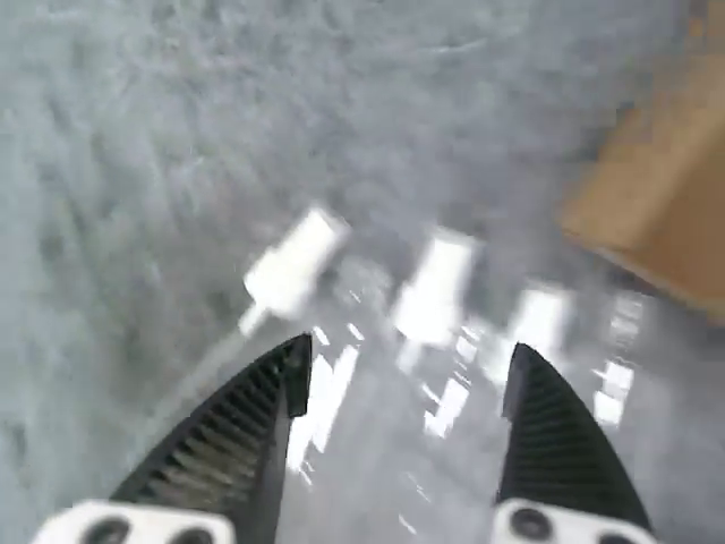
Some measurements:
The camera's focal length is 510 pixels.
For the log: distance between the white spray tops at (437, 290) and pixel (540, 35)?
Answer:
4.1 inches.
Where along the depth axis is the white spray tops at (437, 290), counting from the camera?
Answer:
8.3 inches.
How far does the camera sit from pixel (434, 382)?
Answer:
8.5 inches.
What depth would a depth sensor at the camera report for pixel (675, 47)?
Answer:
7.3 inches.
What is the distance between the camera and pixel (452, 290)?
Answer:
8.3 inches.
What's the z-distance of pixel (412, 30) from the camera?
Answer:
7.6 inches.
